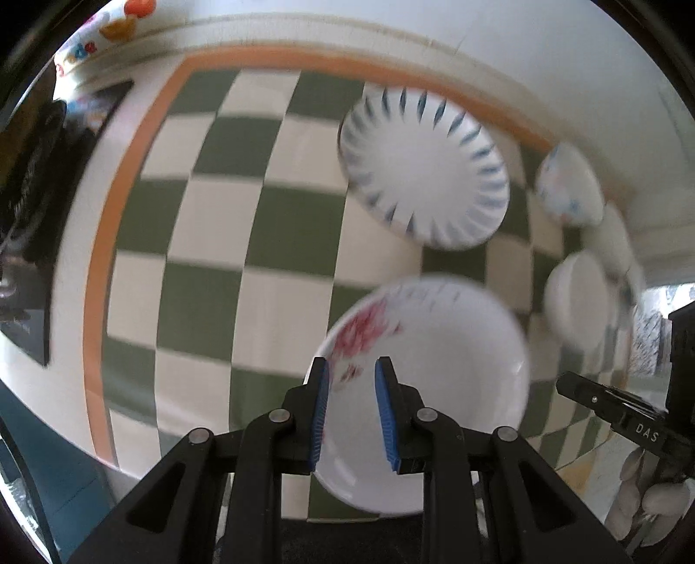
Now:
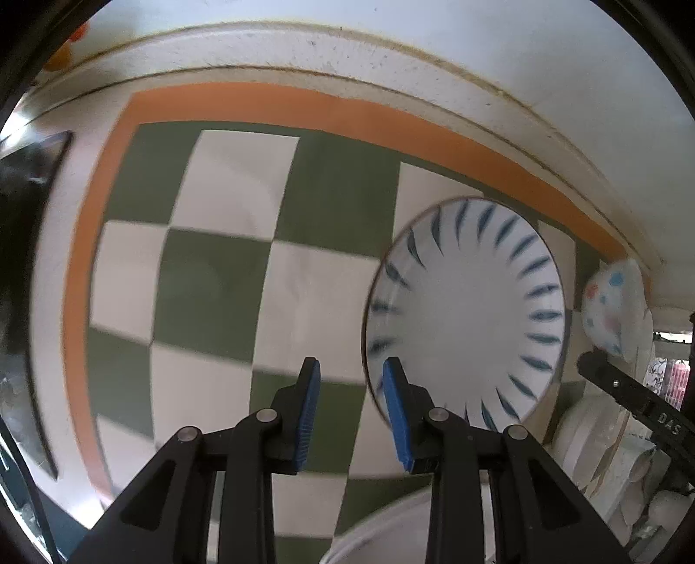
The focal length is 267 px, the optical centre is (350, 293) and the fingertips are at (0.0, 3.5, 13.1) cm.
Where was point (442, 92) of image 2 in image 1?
[391, 50]
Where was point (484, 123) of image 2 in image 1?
[425, 65]
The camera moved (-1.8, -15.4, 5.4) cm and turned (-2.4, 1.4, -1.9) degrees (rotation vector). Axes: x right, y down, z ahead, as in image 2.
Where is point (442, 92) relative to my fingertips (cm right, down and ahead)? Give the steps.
Match in image 1: (391, 50)
Lens distortion: too large to triangulate
Depth by eye ≈ 16.3 cm
Right of the camera ≈ 7.6 cm
Down from the camera ≈ -16.5 cm
From the fingertips = (right, down, depth) - fingertips = (7.6, -16.5, 16.3) - (0.0, 3.5, 13.1) = (7.6, -20.0, 3.2) cm
Between the fingers? no
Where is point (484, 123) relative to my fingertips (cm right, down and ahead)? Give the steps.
Match in image 1: (425, 65)
Lens distortion: too large to triangulate
Depth by eye ≈ 18.3 cm
Right of the camera ≈ 12.2 cm
Down from the camera ≈ -15.4 cm
From the fingertips = (right, down, depth) - fingertips = (12.2, -15.4, 18.3) - (0.0, 3.5, 13.1) = (12.2, -18.9, 5.2) cm
Between the fingers? no
